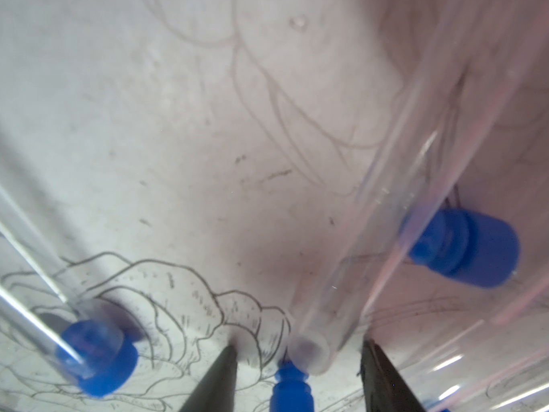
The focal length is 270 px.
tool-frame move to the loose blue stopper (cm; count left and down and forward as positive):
(+0, +0, -1)
